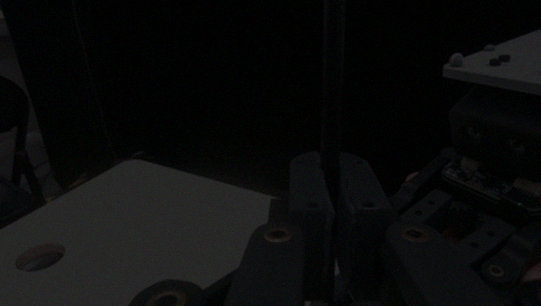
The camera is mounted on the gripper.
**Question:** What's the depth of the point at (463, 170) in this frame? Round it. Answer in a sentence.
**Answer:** The point at (463, 170) appears at a camera distance of 7 in.

